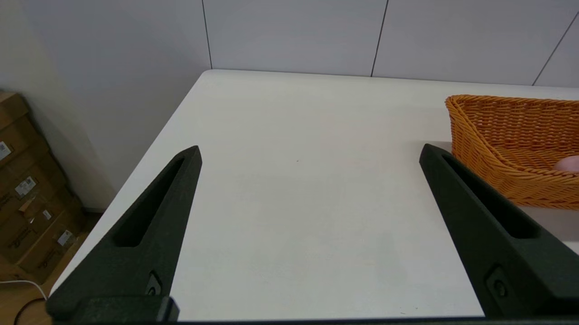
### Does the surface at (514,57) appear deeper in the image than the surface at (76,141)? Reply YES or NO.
NO

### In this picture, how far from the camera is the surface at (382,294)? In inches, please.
12

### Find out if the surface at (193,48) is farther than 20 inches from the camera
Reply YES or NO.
YES

